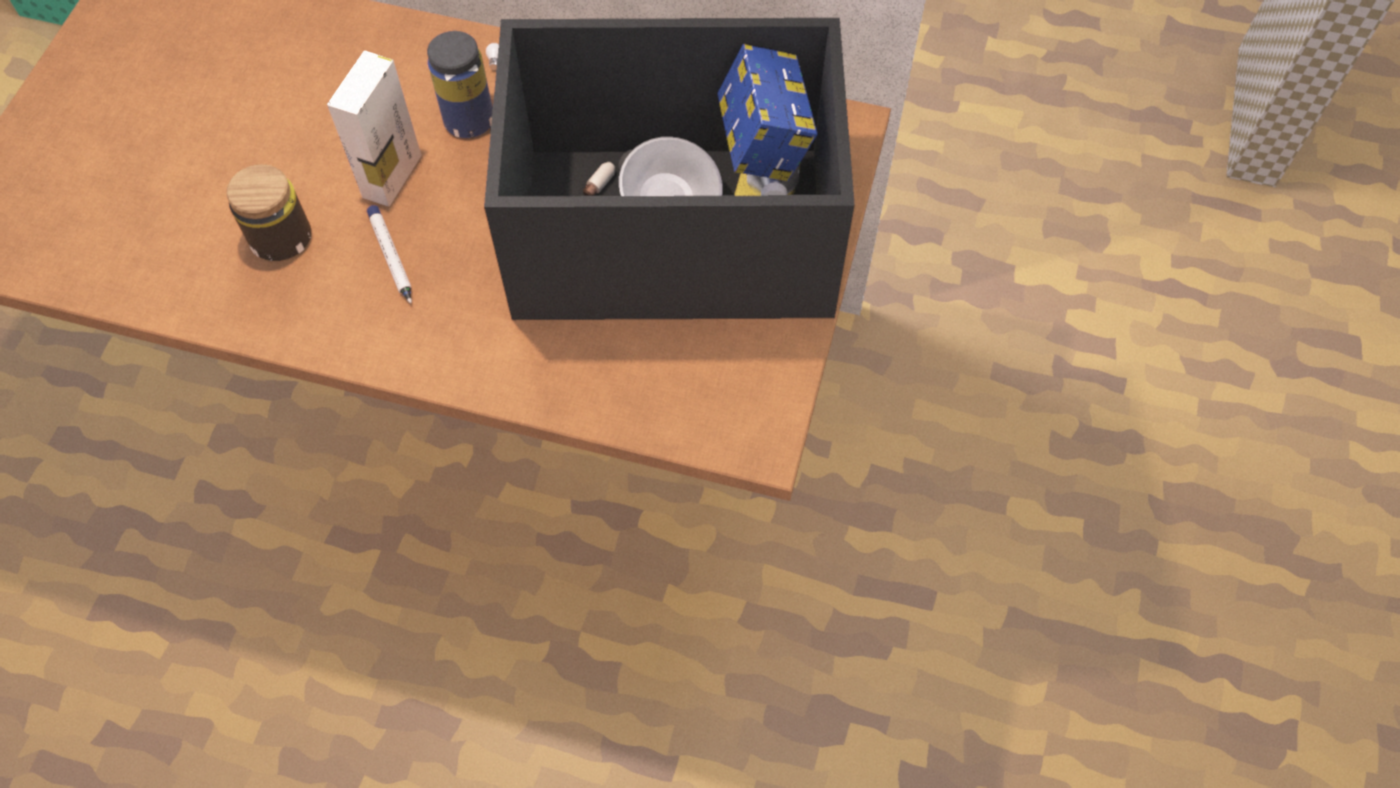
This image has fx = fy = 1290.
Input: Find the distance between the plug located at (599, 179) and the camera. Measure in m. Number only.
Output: 1.58
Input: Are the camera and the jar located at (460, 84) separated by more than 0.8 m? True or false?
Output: True.
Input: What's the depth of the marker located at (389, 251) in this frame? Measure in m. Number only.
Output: 1.54
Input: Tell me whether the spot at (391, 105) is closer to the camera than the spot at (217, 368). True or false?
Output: True.
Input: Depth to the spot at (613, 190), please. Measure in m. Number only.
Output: 1.60
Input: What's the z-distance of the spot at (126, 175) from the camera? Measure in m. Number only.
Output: 1.61
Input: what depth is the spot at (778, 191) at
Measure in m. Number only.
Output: 1.46
